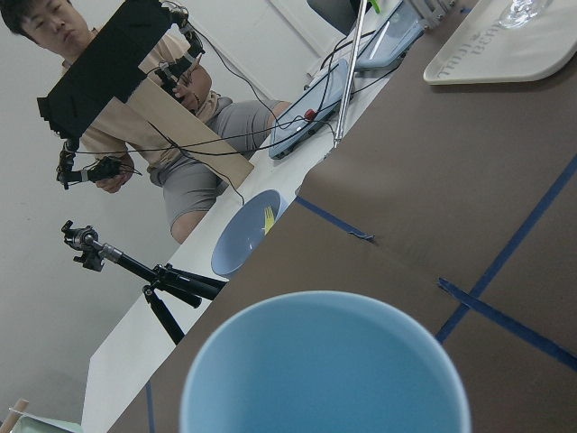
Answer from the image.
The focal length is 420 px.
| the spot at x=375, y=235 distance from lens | 49.5 centimetres |
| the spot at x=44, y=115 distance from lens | 106.4 centimetres |
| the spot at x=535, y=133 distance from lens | 40.8 centimetres |
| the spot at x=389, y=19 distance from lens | 109.3 centimetres |
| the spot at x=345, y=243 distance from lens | 53.0 centimetres |
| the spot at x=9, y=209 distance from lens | 219.6 centimetres |
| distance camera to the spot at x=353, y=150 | 65.8 centimetres |
